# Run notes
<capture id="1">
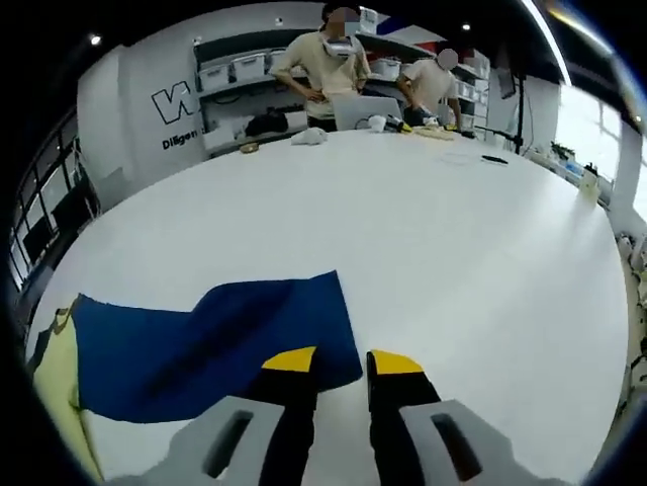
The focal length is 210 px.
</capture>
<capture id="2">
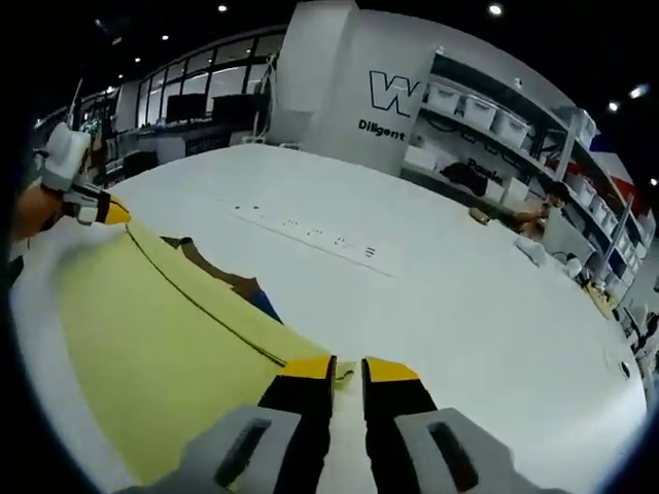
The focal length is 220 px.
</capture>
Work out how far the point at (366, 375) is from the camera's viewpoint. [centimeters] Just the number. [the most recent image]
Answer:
8.7
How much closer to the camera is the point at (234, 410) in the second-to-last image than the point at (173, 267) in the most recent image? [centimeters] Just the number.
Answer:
13.7
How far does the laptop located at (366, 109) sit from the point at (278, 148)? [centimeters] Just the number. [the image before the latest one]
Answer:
60.0
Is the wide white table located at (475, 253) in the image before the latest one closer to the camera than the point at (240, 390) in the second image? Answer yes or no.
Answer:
No.
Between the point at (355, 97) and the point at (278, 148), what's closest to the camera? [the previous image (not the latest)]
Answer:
point at (278, 148)
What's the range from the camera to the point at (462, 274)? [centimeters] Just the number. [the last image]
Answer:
31.8
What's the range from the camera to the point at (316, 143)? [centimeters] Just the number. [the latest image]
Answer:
224.8
